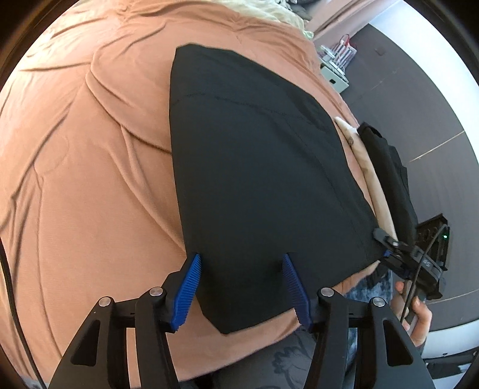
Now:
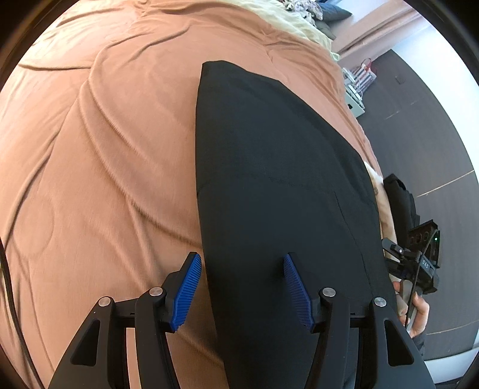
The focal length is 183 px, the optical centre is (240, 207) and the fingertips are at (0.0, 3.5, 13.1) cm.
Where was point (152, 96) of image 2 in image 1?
[139, 73]
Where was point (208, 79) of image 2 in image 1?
[180, 59]
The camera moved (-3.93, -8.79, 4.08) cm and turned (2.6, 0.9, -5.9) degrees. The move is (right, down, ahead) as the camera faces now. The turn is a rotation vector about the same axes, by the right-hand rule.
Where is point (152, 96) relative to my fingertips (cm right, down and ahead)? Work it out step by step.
In image 1: (139, 73)
Lens distortion: too large to triangulate
Depth ≈ 15.9 cm
Right of the camera ≈ -9.8 cm
Down from the camera ≈ -12.3 cm
From the fingertips = (right, down, depth) - fingertips = (-9.8, -12.3, 15.9) - (0.0, 3.5, 13.1) = (-9.8, -15.8, 2.8) cm
Between the fingers? no
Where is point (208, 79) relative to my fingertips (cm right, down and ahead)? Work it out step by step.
In image 1: (180, 59)
Lens distortion: too large to triangulate
Depth ≈ 17.1 cm
Right of the camera ≈ -3.7 cm
Down from the camera ≈ -14.7 cm
From the fingertips = (right, down, depth) - fingertips = (-3.7, -14.7, 17.1) - (0.0, 3.5, 13.1) = (-3.7, -18.2, 4.0) cm
Between the fingers? no
